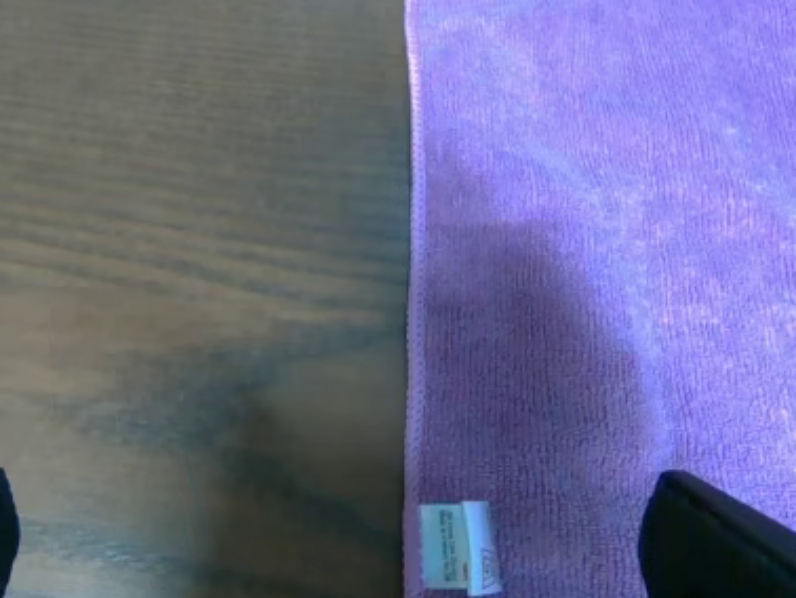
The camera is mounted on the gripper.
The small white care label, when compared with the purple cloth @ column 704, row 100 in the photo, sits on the left.
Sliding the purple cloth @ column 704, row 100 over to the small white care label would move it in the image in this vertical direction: down.
